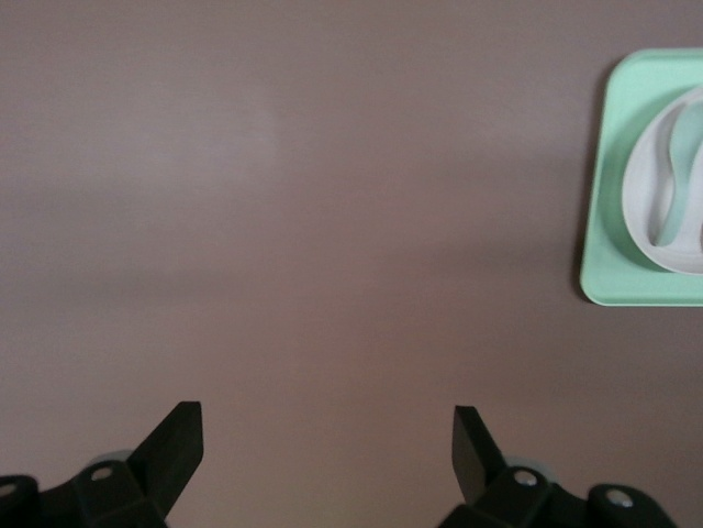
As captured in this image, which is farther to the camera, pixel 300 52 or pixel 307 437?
pixel 307 437

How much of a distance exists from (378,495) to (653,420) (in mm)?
362

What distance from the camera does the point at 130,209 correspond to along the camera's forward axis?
481 mm

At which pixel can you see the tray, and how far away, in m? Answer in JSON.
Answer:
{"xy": [598, 219], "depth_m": 0.463}

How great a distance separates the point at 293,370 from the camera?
20.71 inches

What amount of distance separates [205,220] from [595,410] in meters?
0.525

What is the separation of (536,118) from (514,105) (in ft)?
0.089

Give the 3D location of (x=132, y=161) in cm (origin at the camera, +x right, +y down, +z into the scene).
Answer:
(-24.6, -11.9, 46.7)

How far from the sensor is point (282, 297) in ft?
1.647

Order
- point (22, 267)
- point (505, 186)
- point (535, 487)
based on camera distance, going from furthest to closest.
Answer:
point (22, 267), point (505, 186), point (535, 487)

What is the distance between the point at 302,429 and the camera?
0.548m

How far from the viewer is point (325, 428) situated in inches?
21.49

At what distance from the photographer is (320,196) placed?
47.1 cm

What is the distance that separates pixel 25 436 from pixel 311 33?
62.3 cm

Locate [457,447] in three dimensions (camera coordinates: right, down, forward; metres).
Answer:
(0.035, 0.061, 0.145)

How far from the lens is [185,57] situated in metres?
0.438

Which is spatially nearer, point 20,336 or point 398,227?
point 398,227

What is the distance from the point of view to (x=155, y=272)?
0.499m
